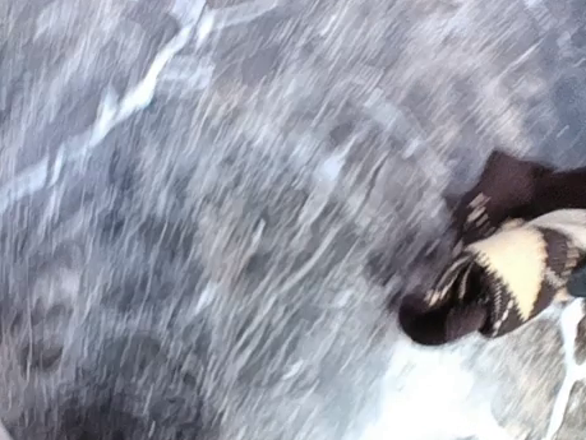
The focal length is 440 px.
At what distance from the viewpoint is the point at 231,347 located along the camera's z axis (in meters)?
0.149

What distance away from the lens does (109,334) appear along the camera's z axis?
14.3 centimetres

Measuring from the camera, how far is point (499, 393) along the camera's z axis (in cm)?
15.8

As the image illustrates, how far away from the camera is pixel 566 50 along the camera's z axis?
0.229 meters

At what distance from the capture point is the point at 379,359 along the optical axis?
15.5 cm

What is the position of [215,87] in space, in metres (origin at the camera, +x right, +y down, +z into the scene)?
(-0.033, -0.056, 0.178)

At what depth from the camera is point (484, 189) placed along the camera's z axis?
171 mm

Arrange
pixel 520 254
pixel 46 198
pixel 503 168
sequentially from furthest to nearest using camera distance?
pixel 503 168 > pixel 46 198 > pixel 520 254

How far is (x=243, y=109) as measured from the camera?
0.580 ft

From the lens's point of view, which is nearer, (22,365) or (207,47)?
(22,365)

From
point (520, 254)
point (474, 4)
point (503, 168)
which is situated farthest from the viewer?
point (474, 4)

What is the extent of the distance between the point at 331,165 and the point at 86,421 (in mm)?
136

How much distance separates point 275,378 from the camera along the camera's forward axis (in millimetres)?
148

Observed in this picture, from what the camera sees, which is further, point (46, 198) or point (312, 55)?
point (312, 55)

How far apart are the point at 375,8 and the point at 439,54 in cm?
4.0

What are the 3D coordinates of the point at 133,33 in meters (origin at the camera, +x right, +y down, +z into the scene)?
(-0.072, -0.087, 0.181)

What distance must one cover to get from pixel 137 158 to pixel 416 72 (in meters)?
0.134

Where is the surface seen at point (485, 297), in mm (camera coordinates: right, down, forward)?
(65, 26, 137)

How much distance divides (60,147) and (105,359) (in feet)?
0.285

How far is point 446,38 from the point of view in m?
0.209

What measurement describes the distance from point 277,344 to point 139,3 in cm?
16.9

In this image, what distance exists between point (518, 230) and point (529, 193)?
0.045m

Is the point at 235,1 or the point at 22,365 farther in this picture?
the point at 235,1
